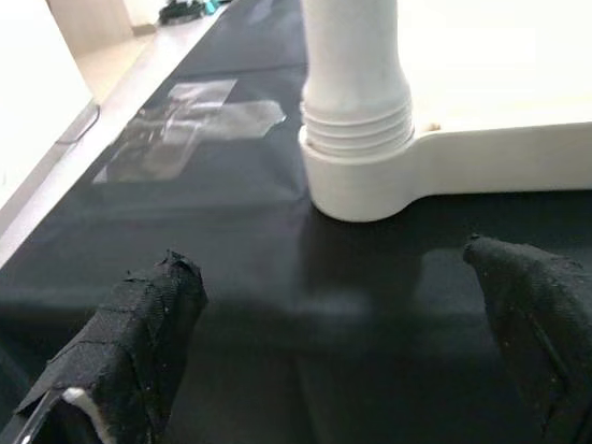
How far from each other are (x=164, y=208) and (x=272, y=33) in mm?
322

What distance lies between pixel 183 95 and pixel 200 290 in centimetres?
34.3

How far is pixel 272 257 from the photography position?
218mm

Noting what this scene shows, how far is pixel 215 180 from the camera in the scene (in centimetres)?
28.3

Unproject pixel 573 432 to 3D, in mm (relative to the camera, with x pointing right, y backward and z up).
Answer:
(43, -65, -32)

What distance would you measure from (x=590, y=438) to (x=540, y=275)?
2.6cm

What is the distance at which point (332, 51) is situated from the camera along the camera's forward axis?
18.4 centimetres

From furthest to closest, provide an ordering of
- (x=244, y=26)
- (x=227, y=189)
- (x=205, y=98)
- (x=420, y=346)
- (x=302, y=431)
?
1. (x=244, y=26)
2. (x=205, y=98)
3. (x=227, y=189)
4. (x=302, y=431)
5. (x=420, y=346)

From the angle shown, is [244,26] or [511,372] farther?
[244,26]

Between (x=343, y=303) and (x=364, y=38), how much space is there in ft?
0.370

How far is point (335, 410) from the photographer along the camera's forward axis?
0.664 ft

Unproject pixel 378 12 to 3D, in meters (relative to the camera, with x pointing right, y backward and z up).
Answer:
(0.033, -0.174, 0.084)

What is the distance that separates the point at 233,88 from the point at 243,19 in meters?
0.224

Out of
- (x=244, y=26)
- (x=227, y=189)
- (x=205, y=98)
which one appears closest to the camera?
(x=227, y=189)

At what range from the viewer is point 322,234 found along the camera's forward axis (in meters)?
0.224

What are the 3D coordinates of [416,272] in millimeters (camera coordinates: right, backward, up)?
(54, -195, -23)

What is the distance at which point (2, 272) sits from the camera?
0.240m

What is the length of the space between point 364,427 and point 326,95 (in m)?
0.155

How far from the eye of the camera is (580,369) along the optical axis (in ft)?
0.208

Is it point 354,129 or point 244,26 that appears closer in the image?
point 354,129

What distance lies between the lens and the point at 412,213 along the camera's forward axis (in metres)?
0.225

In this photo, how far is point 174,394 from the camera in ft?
0.276

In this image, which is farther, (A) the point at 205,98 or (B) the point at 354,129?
(A) the point at 205,98
